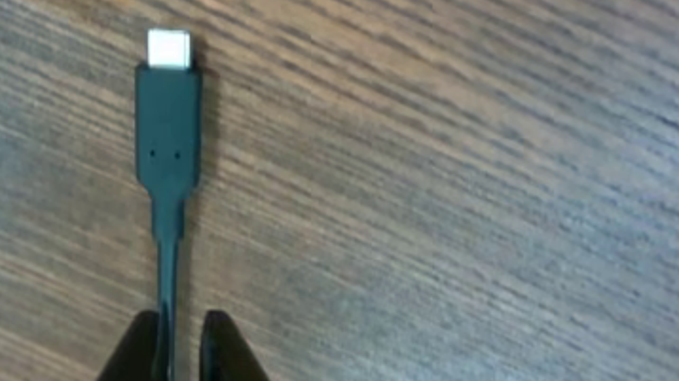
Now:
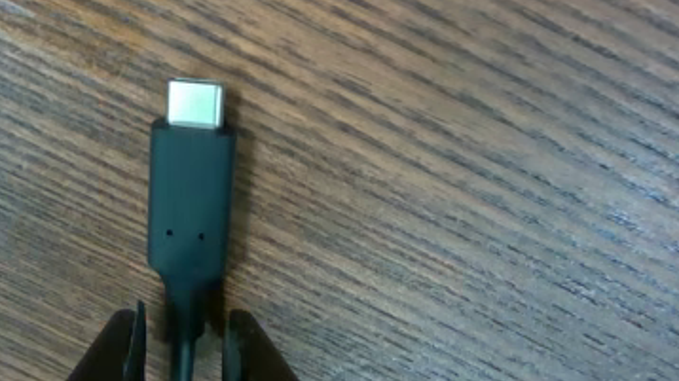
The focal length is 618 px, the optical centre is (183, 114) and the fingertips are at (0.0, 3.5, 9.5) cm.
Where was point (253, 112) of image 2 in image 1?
[216, 55]
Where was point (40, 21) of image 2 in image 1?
out of view
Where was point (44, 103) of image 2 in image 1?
[50, 53]
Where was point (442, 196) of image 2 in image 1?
[372, 120]
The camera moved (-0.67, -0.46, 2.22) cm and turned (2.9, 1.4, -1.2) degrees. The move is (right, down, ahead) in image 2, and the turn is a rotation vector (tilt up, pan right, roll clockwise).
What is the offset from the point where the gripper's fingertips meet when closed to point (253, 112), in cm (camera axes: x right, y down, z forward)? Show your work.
Same point in image 1: (216, 55)
Lens distortion: small
Without the rotation = (216, 55) rotated by (-2.9, -1.4, 1.2) degrees = (202, 87)
Parallax in x = 202 - 253 = -51 px
Pixels from centre = 202 - 183 = 19 px
Depth = (focal length · move right - pixels from centre · move ahead) / parallax = (618 · (-0.67) - 19 · 2.22) / (-51) = (-414.06 - 42.18) / (-51) = -456.24 / (-51) = 8.9 cm
Right of the camera = (x - centre x) · depth / focal length = (253 - 183) · 8.9 / 618 = 1.0 cm
Down from the camera = (y - centre y) · depth / focal length = (112 - 114) · 8.9 / 618 = 0.0 cm
From the fingertips = (right, down, depth) - fingertips = (1.0, 0.0, 8.9) - (0.0, 3.5, 9.5) = (1.0, -3.5, -0.6) cm
If I closed now, would that point be between the fingertips? no
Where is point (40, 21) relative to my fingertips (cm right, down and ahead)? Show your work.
Same point in image 1: out of view, so can't triangulate
Depth ≈ 9.0 cm
Right of the camera = (x - centre x) · depth / focal length = (40 - 183) · 9.0 / 618 = -2.1 cm
Down from the camera = (y - centre y) · depth / focal length = (21 - 114) · 9.0 / 618 = -1.4 cm
From the fingertips = (right, down, depth) - fingertips = (-2.1, -1.4, 9.0) - (0.0, 3.5, 9.5) = (-2.1, -4.9, -0.5) cm
If I closed now, would that point be between the fingertips? no
